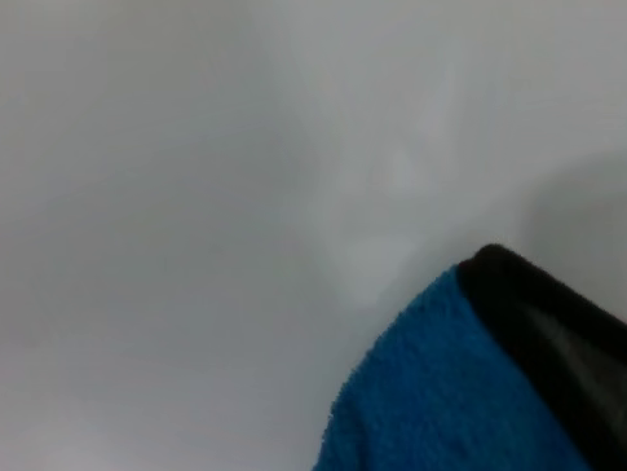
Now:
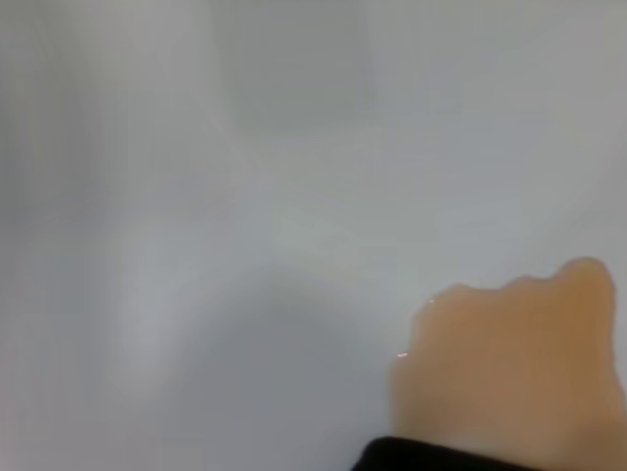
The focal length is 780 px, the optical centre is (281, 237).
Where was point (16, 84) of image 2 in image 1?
out of view
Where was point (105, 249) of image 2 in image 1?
out of view
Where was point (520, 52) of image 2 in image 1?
out of view
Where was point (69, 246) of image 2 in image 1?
out of view
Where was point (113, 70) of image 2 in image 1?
out of view
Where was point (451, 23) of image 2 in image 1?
out of view
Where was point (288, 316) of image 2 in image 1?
out of view
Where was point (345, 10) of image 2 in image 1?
out of view
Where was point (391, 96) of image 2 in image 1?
out of view
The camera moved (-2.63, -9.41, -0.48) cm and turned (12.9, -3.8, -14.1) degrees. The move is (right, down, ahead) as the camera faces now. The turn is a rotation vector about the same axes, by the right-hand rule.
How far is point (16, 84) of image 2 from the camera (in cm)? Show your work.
In image 1: out of view, so can't triangulate
Estimated depth ≈ 22.7 cm
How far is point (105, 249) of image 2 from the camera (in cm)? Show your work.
In image 1: out of view, so can't triangulate
Estimated depth ≈ 21.4 cm
